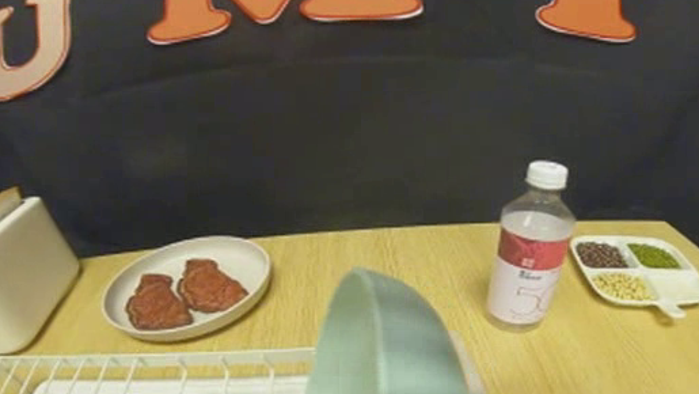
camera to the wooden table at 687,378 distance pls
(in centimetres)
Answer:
29.0 cm.
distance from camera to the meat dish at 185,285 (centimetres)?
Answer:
47.7 cm.
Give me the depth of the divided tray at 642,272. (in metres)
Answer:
0.434 m.
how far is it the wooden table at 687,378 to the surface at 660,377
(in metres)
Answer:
0.032 m.
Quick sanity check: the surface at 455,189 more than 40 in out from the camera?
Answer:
Nope.
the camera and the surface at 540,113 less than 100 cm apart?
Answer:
Yep.
